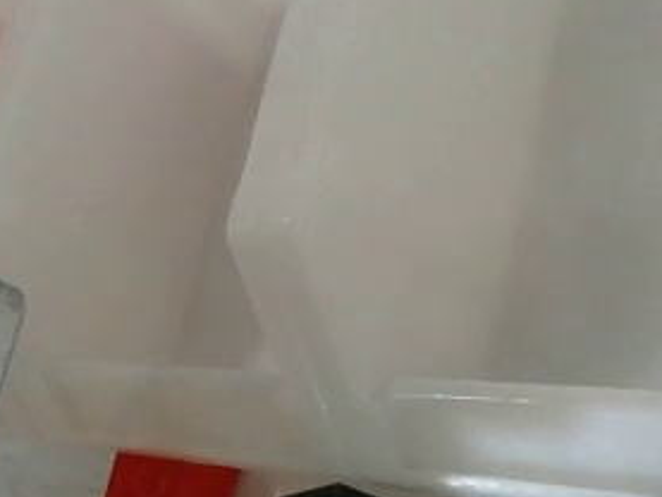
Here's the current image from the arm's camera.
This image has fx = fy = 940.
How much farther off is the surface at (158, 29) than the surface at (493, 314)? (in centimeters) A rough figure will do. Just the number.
8
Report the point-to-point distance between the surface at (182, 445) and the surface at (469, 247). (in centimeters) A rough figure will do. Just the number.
9
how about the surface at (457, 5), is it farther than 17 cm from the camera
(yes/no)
yes
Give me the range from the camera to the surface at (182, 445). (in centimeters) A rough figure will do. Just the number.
25
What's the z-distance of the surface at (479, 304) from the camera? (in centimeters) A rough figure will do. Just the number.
24
